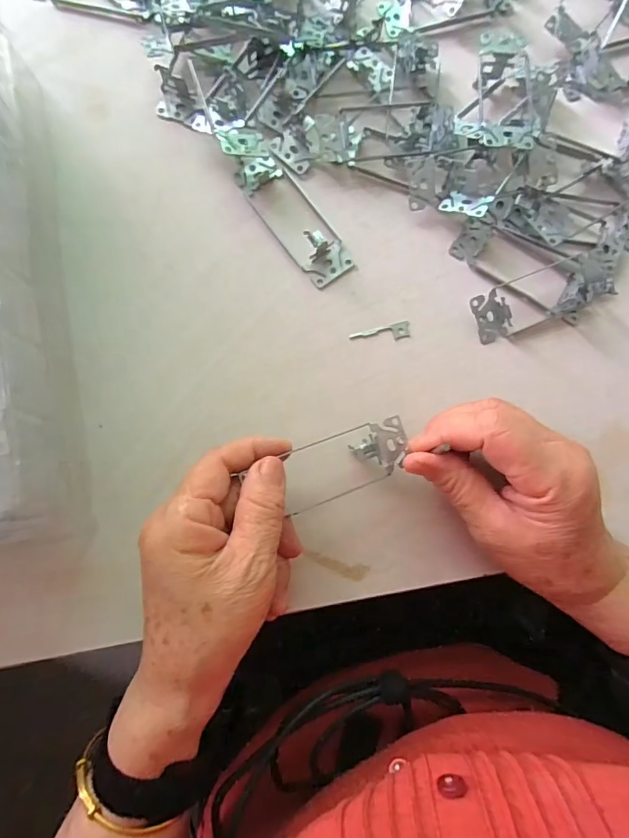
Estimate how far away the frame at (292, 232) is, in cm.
32.0
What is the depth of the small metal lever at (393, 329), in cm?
32.1
